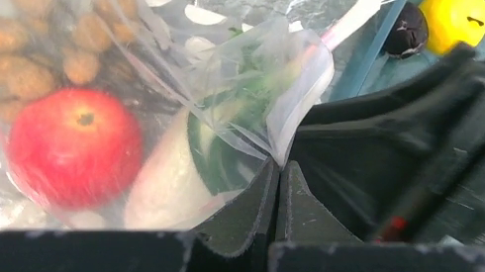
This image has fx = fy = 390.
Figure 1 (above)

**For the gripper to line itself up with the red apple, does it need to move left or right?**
Left

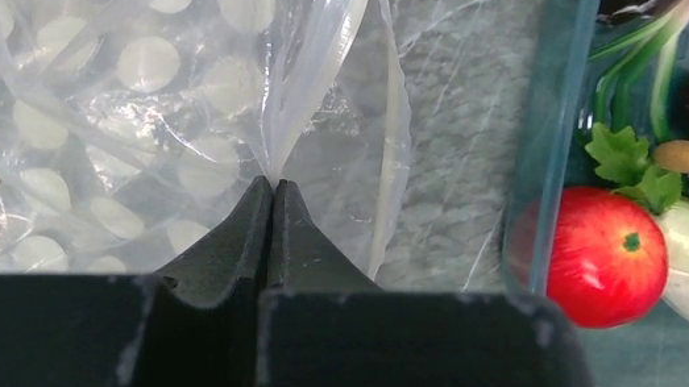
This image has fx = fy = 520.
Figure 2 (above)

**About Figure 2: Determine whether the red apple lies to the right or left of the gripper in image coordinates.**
Right

